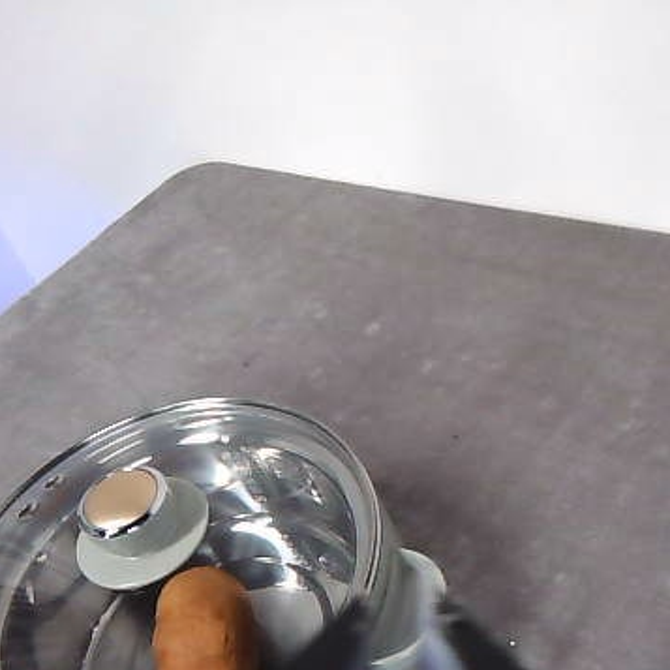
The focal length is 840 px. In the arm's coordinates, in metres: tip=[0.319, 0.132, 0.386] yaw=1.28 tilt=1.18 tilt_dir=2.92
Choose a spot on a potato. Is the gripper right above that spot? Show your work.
Potato: pixel (203, 640)
Spot straight below the gripper: below the image
Error right in the image ≈ -0.154 m
Error up in the image ≈ 0.181 m
Image right, in the arm's axes = (cos(yaw), sin(yaw)) = (cos(1.28), sin(1.28)) = (0.287, 0.958)
Image up, in the arm's axes = (-sin(yaw), cos(yaw)) = (-0.958, 0.287)
Move = error right × image right + error up × image up = -0.154 × (0.287, 0.958) + 0.181 × (-0.958, 0.287) = (-0.218, -0.096) m
New position = tip + move = (0.319, 0.132) + (-0.218, -0.096) = (0.101, 0.036) m
Length of the move = √((-0.218)² + (-0.096)²) = 0.238 m
Lined up (within 0.02 m)? 0.238 ≥ 0.02, so no
